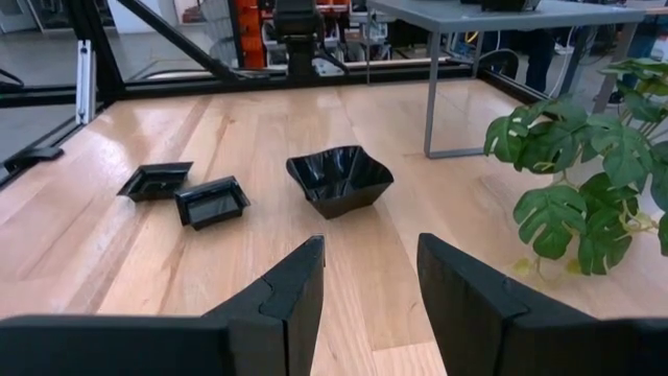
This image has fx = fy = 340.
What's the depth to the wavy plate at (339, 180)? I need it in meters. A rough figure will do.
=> 0.37 m
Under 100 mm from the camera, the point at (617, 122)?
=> no
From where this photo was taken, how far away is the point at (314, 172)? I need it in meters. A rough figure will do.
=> 0.36 m
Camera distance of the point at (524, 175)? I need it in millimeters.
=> 378 mm
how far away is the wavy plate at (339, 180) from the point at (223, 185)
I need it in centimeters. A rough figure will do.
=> 12 cm
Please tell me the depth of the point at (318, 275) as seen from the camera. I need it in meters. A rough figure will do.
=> 0.09 m
